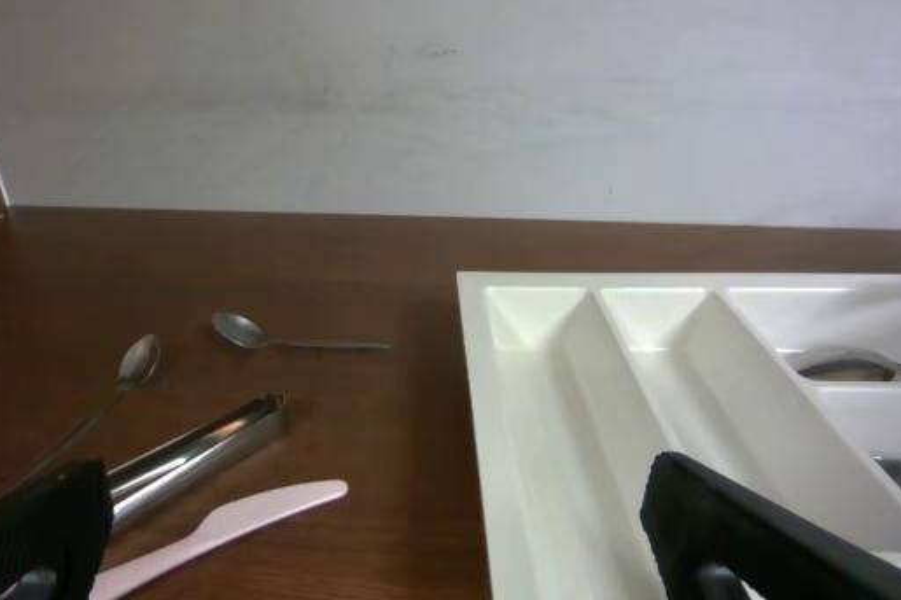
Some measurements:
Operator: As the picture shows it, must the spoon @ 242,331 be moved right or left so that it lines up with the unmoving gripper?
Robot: Right.
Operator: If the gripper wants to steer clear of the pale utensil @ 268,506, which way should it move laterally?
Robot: Right.
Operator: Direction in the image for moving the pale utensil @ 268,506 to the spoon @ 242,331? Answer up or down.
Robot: Up.
